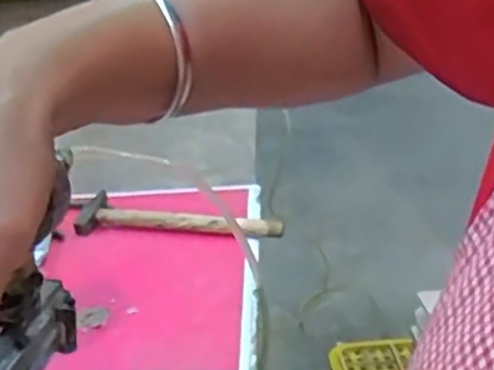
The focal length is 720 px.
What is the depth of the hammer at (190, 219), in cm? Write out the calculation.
Edge pixels: (75, 217), (282, 223)
Actual size parallel to the image plane ≈ 24.2 cm
Size in the image = √((282 - 75)² + (223 - 217)²) = 207 px
Distance from the camera = focal length × actual size / size in the image = 720 × 24.2 / 207 = 84.2 cm
